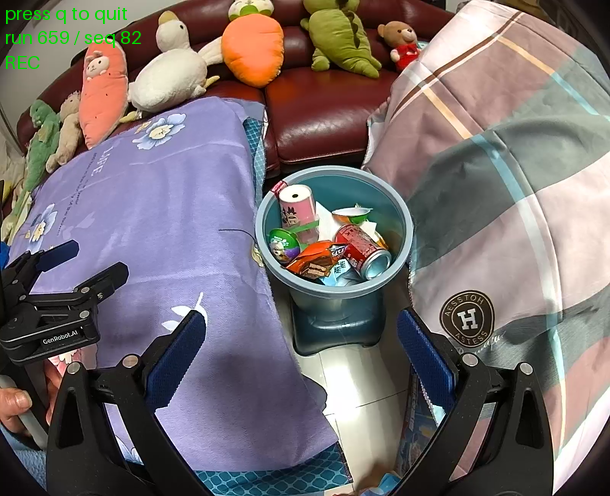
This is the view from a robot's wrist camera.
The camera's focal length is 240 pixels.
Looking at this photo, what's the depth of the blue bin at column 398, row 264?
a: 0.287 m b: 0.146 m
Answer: a
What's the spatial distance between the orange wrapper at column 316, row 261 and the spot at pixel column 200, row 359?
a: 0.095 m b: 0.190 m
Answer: b
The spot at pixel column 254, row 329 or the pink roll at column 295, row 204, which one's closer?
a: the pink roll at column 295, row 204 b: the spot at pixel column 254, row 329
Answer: b
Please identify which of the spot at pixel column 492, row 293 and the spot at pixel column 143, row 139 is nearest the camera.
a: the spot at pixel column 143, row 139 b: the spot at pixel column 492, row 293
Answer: b
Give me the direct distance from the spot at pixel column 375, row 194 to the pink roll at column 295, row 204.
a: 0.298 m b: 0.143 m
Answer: b
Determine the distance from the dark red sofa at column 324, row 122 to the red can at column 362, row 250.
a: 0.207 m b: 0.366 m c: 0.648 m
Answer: b
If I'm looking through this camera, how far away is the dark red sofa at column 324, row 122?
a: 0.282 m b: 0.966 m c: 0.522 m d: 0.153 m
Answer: c
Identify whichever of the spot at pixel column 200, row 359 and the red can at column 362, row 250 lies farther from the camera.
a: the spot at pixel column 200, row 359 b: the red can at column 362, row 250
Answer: b
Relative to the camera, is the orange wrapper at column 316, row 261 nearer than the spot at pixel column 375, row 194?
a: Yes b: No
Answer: a
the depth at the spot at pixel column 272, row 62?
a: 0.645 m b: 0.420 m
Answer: a
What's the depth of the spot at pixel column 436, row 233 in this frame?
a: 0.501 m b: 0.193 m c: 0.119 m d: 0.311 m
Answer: d
